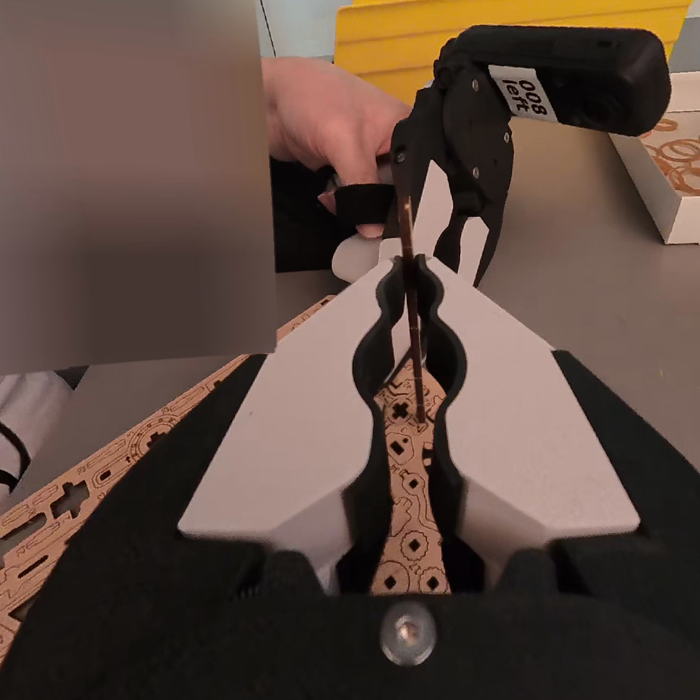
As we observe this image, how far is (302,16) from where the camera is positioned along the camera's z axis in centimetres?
239.0

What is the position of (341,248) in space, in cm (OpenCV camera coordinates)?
(-0.2, -5.4, 24.4)

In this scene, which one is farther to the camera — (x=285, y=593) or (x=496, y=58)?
(x=496, y=58)

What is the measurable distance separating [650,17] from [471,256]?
11.12 inches

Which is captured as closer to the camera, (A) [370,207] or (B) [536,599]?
(B) [536,599]

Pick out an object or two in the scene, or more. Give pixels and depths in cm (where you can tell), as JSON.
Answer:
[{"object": "thin dark wooden stick", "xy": [413, 324]}, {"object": "yellow bin", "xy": [517, 6], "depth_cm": 32.4}]

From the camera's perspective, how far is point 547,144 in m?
0.357

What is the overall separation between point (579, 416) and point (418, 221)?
0.144m

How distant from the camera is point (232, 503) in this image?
73 millimetres

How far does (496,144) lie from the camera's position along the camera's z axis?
0.236m

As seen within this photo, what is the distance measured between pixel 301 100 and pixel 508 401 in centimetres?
22.5

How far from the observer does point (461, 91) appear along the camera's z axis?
0.209m

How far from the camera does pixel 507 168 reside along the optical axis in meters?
0.249

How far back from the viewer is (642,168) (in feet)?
0.914

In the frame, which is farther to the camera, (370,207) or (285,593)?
(370,207)

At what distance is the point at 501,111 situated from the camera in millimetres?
237

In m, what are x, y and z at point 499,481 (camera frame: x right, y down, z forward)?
(0.023, 0.019, 0.070)
